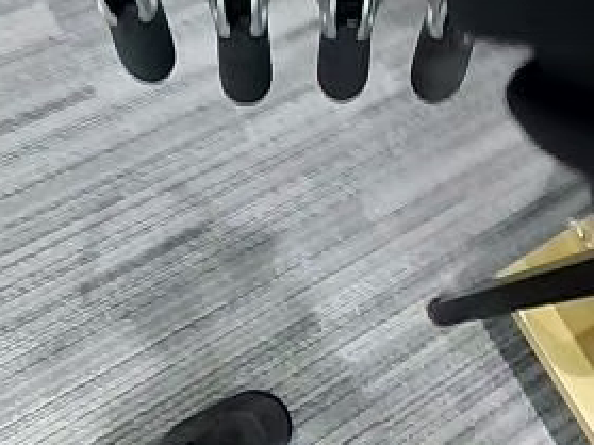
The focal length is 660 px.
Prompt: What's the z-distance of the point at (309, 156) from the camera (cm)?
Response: Approximately 59.4 cm.

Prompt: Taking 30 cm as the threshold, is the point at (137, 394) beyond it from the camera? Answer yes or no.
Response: yes

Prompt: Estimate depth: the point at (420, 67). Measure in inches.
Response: 5.8 in or so.

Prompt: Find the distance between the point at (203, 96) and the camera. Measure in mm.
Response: Around 587 mm.

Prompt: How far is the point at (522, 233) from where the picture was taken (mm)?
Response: The point at (522, 233) sits about 613 mm away.

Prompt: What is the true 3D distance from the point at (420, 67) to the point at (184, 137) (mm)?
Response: Roughly 449 mm in a straight line.

